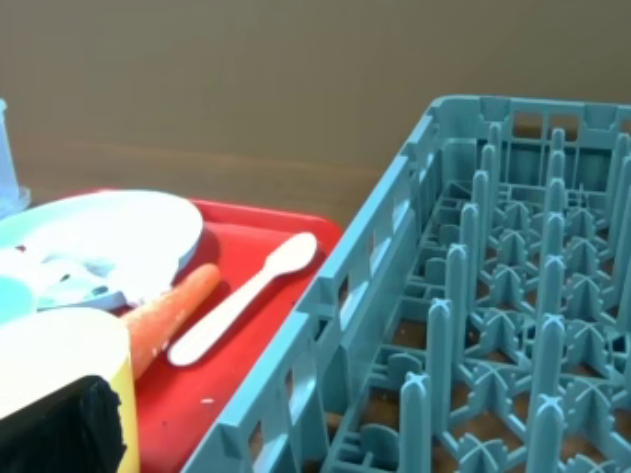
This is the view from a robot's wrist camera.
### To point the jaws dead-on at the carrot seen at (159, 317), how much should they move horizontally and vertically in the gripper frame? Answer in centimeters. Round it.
Shift 16 cm left and 16 cm down.

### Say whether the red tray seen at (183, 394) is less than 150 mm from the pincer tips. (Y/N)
N

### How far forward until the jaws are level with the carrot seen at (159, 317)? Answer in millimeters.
237 mm in the pointing direction.

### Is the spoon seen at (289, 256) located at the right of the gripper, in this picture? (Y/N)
N

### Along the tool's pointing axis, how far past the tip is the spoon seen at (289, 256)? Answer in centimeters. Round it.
34 cm forward.

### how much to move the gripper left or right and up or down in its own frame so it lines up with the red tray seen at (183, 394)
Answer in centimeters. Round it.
Go 13 cm left and 18 cm down.

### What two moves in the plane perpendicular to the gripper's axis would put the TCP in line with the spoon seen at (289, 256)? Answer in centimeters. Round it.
Go 9 cm left and 17 cm down.

